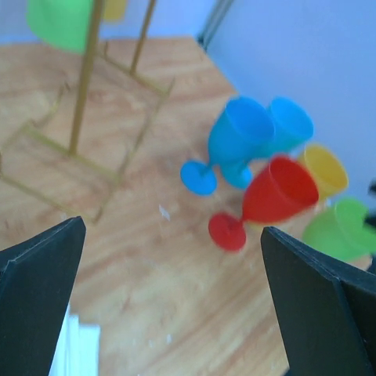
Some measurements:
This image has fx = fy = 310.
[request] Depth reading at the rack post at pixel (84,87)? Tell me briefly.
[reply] I'd estimate 12.8 inches.
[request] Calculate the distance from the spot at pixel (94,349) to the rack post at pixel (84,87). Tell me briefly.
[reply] About 11.6 inches, straight-line.
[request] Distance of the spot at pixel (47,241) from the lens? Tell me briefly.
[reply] Looks like 4.2 inches.
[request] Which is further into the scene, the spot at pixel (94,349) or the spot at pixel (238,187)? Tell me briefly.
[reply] The spot at pixel (238,187) is further away.
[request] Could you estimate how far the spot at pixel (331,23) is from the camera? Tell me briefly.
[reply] The spot at pixel (331,23) sits about 25.3 inches away.
